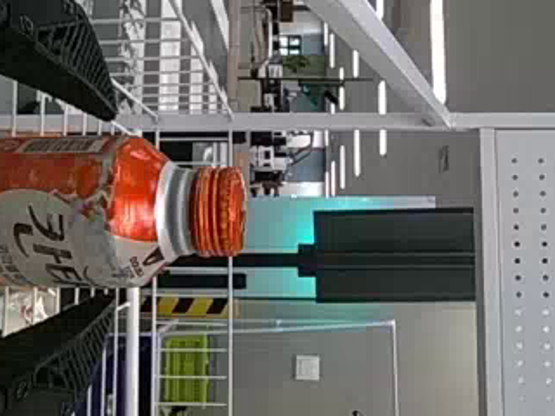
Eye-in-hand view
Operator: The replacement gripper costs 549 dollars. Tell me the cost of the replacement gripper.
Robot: 549 dollars
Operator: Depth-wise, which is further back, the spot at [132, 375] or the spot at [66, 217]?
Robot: The spot at [132, 375], I'd say.
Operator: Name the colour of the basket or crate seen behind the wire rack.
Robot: It is bright yellow-green.
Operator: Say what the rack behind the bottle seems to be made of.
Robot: It seems to be made of white-coated metal wire.
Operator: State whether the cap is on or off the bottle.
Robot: The cap is on.
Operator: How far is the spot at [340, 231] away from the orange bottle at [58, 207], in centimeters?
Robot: Close to 126.1 cm.
